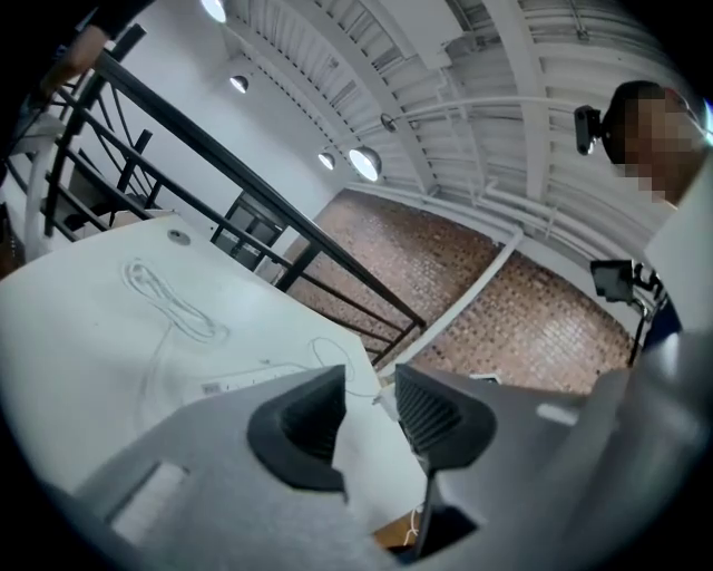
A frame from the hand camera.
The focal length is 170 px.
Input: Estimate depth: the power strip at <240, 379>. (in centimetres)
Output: 20.1 cm
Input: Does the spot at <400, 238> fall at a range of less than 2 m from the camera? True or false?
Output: false
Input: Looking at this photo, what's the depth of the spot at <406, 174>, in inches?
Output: 127.1 in
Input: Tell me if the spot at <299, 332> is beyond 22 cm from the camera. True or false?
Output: true
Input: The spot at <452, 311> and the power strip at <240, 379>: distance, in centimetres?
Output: 182.6 cm
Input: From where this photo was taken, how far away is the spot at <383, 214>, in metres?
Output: 3.317 m
